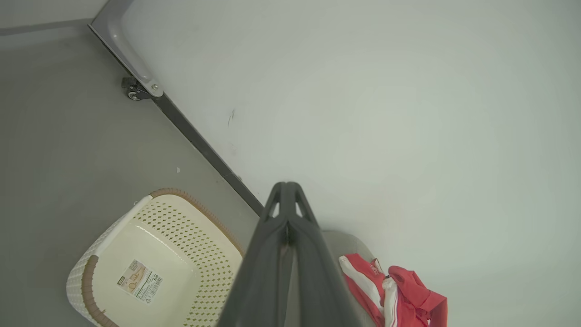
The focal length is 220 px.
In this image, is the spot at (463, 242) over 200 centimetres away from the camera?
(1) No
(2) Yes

1

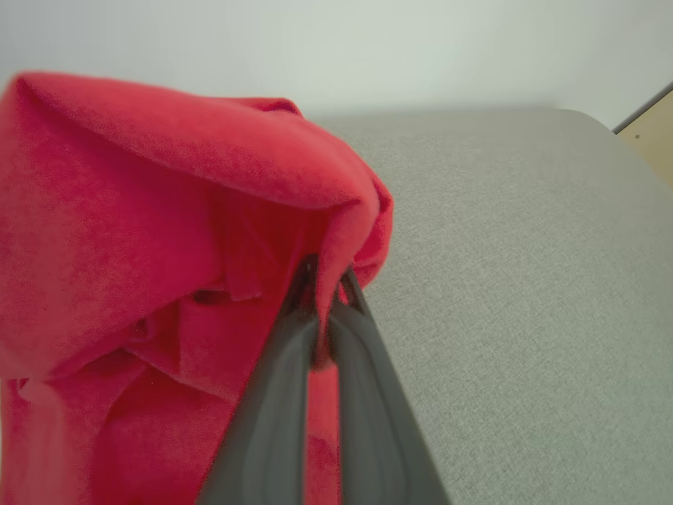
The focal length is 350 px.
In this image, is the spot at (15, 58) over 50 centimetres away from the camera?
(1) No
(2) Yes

1

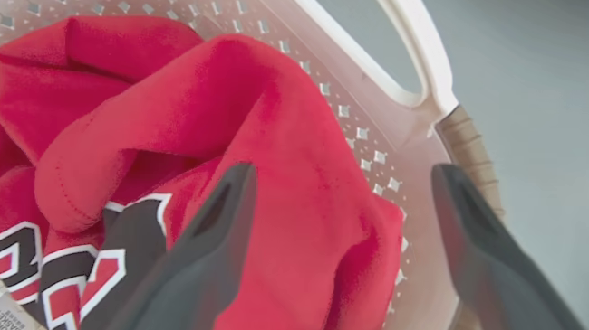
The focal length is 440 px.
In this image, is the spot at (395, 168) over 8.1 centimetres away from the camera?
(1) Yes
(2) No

1

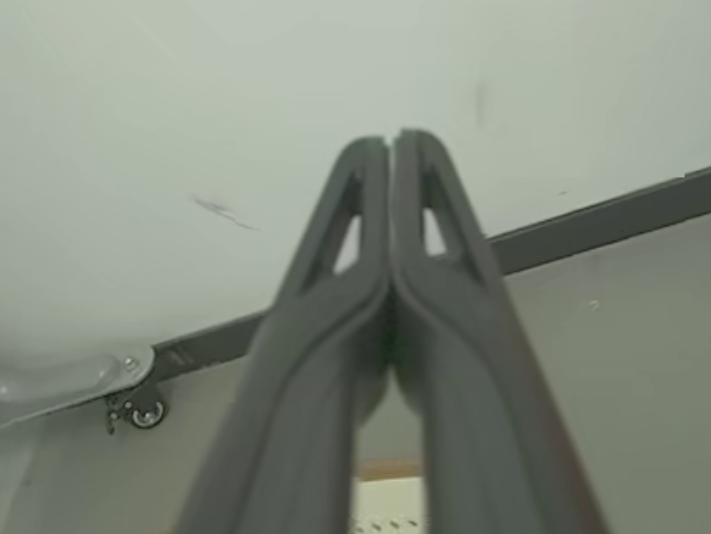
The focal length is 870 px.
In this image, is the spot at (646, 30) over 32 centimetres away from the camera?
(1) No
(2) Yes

2

